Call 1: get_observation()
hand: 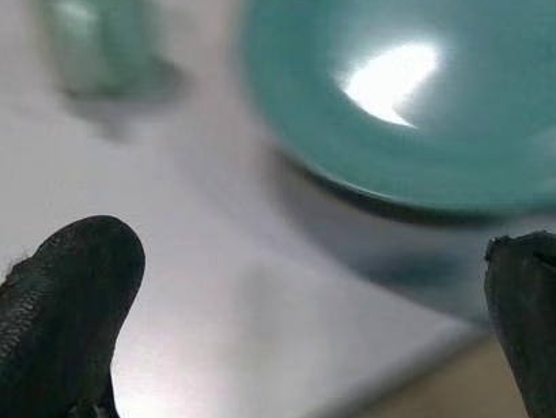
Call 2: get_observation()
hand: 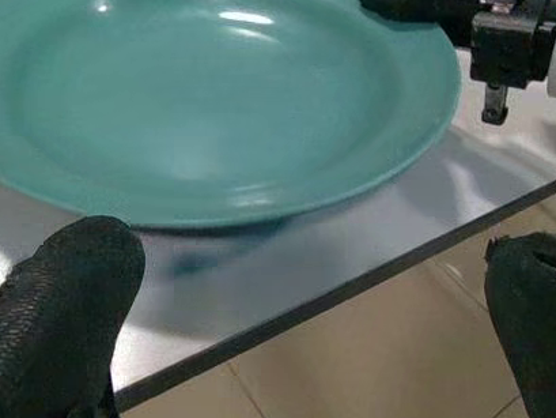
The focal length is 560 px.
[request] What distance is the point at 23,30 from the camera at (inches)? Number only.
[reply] 9.9
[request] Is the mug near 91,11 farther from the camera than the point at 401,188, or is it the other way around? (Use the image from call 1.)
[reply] mug near 91,11
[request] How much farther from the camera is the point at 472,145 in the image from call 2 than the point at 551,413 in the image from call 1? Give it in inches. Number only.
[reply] 8.6
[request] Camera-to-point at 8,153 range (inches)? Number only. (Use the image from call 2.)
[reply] 7.7
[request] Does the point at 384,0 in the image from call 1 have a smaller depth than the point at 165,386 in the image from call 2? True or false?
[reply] false
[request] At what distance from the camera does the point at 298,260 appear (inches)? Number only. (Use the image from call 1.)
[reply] 10.2
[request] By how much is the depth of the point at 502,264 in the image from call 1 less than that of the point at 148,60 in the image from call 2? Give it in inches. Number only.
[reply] 7.0
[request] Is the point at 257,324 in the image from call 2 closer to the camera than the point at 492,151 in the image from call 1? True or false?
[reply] true
